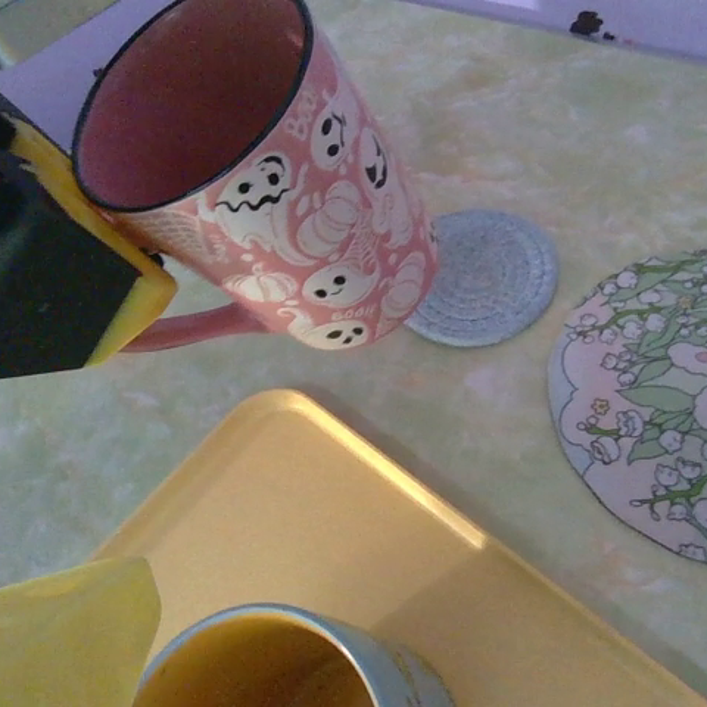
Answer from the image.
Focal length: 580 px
Swinging the camera to the left, is the round grey woven coaster at (488, 274) lost from view later or earlier than the middle of the current shot?
A. later B. earlier
B
In the camera image, if the gripper moves a little to the left, is it moving away from or toward the cup at (257, 177)?
A. away from B. toward
B
